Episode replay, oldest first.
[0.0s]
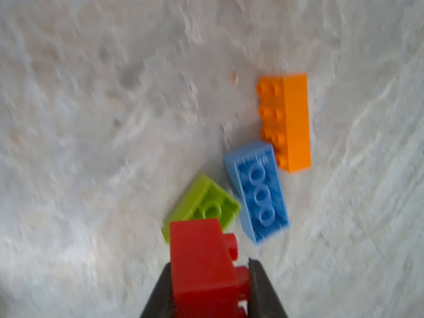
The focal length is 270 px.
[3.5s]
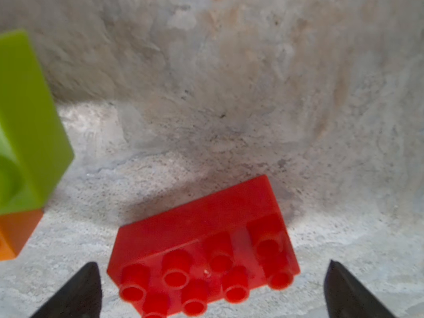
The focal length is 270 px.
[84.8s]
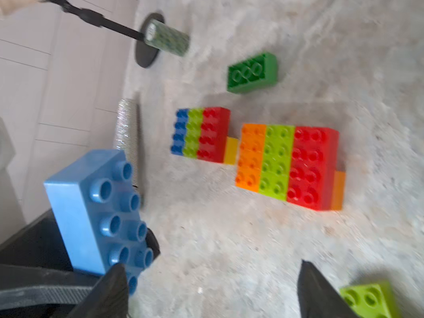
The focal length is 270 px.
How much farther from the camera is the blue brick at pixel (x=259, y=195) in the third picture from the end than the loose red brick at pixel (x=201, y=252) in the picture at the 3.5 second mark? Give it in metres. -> 0.107
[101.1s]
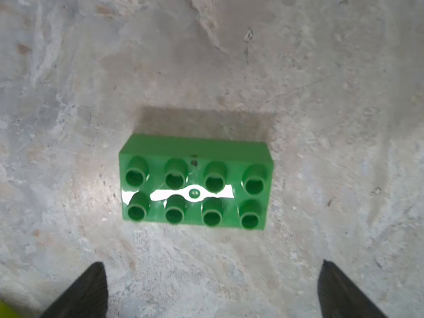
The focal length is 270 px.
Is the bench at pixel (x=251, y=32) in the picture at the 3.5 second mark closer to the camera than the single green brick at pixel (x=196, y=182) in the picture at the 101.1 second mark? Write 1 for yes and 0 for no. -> 1
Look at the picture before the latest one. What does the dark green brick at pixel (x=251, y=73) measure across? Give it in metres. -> 0.039
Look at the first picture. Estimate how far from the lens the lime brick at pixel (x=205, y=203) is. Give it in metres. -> 0.182
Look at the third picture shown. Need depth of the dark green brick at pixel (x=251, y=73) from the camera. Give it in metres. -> 0.335
